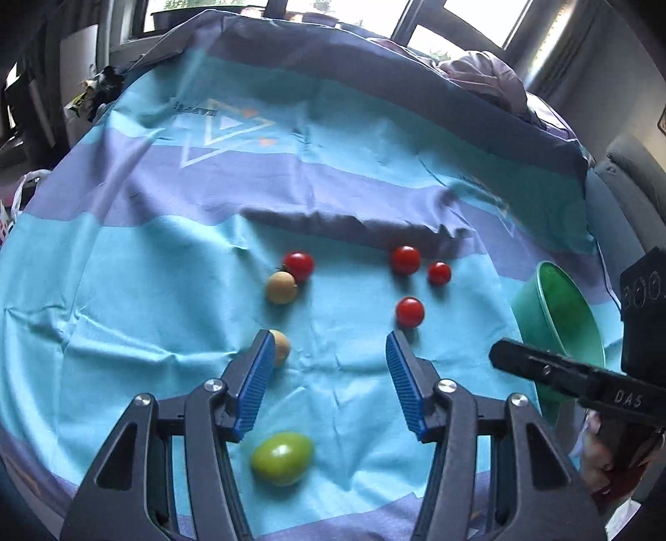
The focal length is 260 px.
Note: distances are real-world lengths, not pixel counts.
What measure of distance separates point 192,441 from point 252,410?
0.104 ft

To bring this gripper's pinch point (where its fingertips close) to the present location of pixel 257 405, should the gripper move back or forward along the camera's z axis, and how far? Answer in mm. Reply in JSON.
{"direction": "back", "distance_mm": 46}

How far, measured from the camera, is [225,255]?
7.22 inches

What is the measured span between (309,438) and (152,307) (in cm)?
15.6

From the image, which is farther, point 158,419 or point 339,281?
point 339,281

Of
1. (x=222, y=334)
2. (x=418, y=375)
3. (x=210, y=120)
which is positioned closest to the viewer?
(x=418, y=375)

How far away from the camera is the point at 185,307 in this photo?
0.546 ft

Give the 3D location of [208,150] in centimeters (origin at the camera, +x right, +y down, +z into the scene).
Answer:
(-17.5, -17.0, 29.7)

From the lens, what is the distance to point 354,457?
148mm

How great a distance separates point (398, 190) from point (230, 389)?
14.34 inches

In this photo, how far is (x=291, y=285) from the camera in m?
0.20

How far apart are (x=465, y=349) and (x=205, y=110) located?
529 mm

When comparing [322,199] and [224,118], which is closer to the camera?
[322,199]

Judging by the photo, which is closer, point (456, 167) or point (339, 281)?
point (339, 281)

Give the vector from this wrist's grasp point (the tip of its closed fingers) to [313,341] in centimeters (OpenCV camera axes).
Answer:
(-1.6, 2.0, 7.0)

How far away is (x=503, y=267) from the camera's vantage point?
0.35m

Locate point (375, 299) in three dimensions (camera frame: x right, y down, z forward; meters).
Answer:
(0.040, 0.026, 0.245)

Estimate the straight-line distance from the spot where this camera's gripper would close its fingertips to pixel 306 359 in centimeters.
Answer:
7.1

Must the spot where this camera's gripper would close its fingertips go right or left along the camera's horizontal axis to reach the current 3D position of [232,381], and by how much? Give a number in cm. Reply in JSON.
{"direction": "left", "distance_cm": 3.5}

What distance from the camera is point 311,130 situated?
1.299ft

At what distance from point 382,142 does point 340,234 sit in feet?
0.95

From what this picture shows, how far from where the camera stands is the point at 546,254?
19.50 inches

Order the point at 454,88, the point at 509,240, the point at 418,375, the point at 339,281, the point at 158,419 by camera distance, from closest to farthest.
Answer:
1. the point at 158,419
2. the point at 418,375
3. the point at 339,281
4. the point at 509,240
5. the point at 454,88

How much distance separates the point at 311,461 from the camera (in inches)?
5.12

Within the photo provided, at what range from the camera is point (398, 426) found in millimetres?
175

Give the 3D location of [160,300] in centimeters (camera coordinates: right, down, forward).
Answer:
(-13.8, 2.2, 17.0)

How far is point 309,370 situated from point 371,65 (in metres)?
0.58
